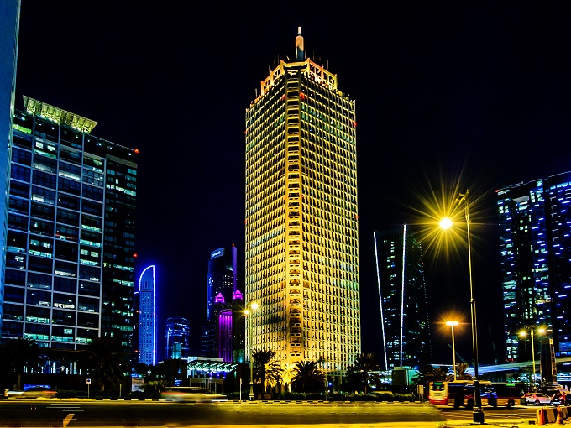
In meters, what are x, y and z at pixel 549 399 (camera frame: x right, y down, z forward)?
(27.16, 19.13, 64.84)

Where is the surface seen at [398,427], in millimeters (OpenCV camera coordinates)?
(5527, 10456, 30926)

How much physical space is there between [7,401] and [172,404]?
14757 mm

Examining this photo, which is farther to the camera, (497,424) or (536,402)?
(536,402)

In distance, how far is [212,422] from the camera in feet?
106

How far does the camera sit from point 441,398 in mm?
56011

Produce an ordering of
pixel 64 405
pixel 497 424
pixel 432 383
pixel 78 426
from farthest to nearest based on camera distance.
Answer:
1. pixel 432 383
2. pixel 64 405
3. pixel 497 424
4. pixel 78 426

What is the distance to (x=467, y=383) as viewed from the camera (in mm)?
56858

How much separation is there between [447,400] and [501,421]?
18.6 meters

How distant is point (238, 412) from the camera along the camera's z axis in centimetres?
3994

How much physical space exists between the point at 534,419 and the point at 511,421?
414cm

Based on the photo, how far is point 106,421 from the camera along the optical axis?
102ft

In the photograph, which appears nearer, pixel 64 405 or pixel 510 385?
pixel 64 405

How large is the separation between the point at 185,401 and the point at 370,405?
58.3 feet

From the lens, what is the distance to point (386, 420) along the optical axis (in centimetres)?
3762

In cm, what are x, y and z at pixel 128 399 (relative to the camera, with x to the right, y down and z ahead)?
(-1559, 1853, 6326)

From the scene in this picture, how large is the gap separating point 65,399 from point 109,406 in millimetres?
27397

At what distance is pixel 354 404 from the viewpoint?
209ft

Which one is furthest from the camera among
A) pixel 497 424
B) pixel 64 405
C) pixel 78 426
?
pixel 64 405

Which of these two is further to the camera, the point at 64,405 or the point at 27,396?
the point at 27,396

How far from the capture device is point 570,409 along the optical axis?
39809 millimetres

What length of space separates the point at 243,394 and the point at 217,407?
33474 mm

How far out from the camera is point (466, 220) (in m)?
42.7
